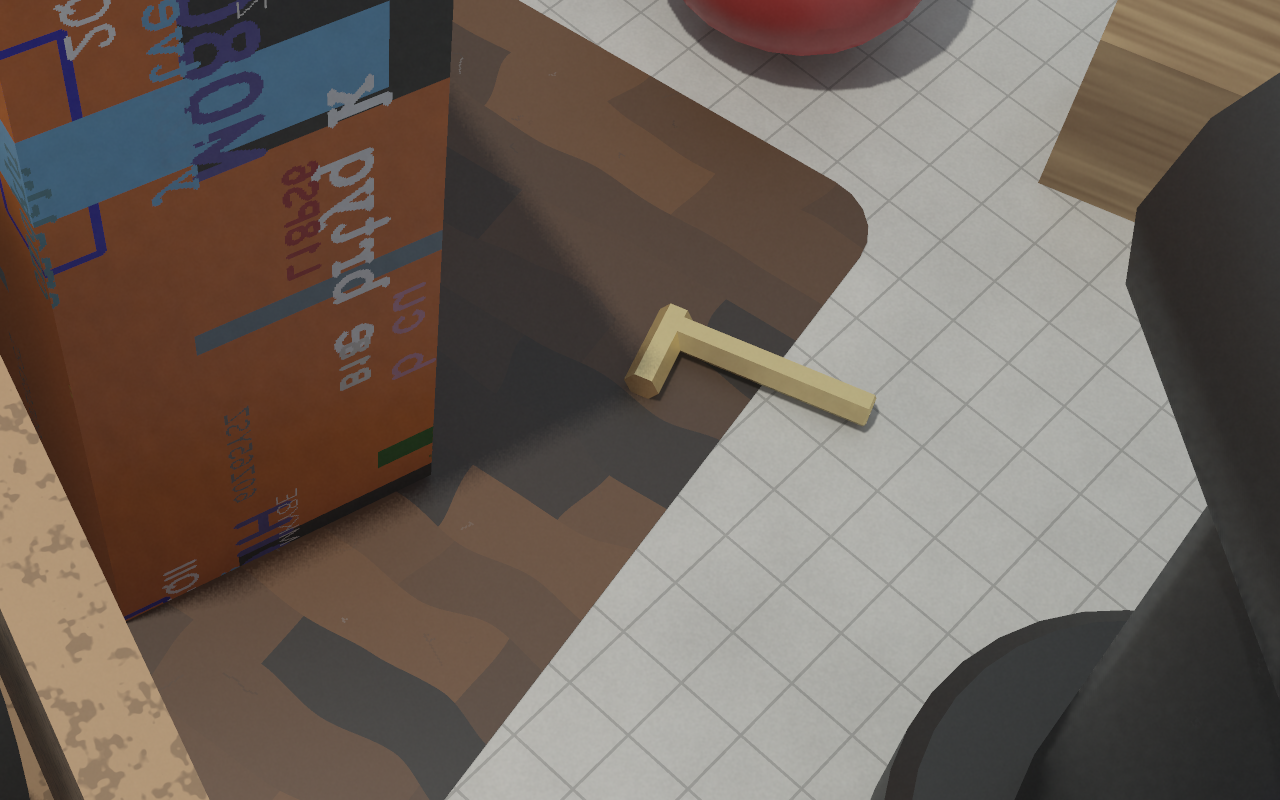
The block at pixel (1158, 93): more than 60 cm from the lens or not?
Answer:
no
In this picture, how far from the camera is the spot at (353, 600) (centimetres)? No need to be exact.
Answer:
39 cm
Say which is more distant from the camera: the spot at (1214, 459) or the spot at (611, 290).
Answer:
the spot at (611, 290)
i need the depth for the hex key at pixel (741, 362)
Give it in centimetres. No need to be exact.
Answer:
42 cm
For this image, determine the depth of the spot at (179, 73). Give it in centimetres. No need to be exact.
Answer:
27 cm
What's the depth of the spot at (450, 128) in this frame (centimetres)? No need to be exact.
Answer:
45 cm
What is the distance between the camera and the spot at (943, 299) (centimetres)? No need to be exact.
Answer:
44 cm
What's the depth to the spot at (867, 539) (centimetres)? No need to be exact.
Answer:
41 cm
